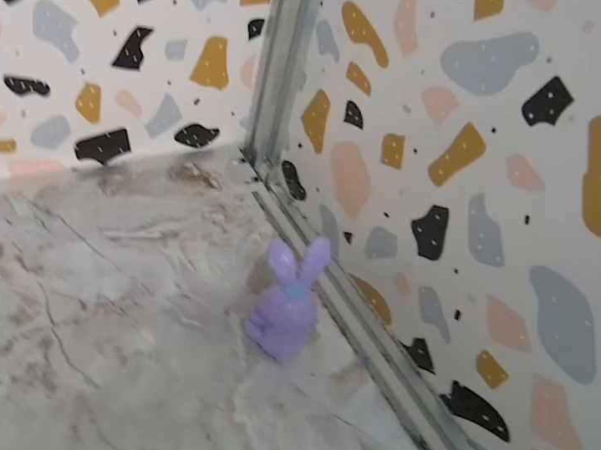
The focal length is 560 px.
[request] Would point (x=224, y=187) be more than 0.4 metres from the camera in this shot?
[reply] yes
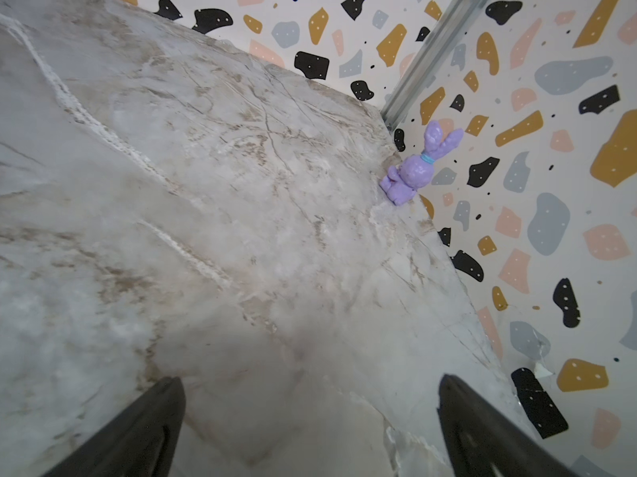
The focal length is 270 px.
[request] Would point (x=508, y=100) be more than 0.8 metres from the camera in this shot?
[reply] no
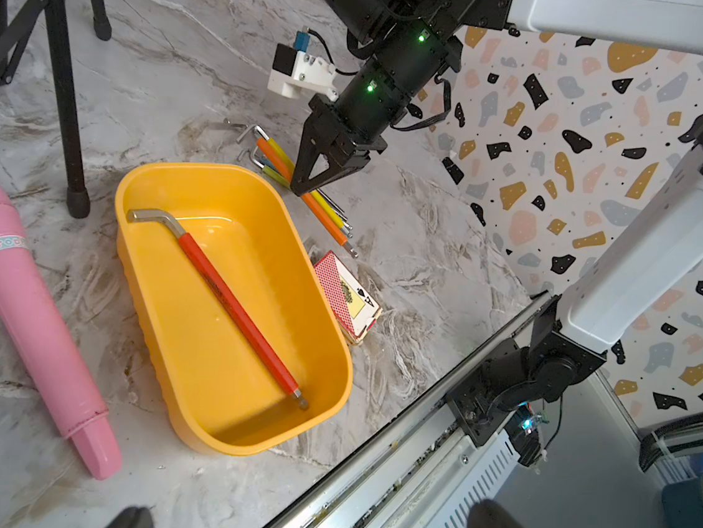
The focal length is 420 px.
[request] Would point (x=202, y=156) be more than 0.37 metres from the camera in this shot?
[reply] yes
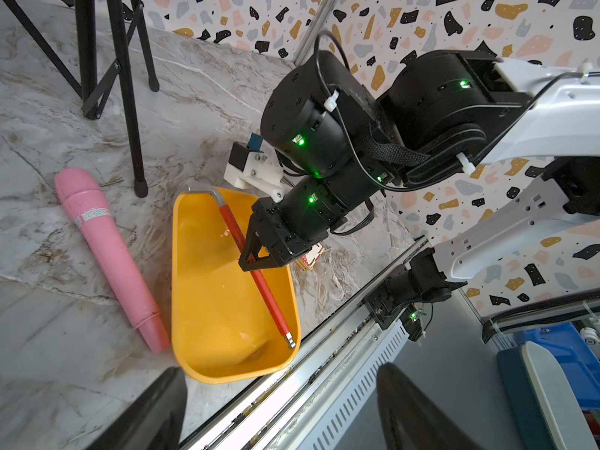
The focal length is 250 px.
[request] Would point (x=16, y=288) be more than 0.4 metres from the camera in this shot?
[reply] no
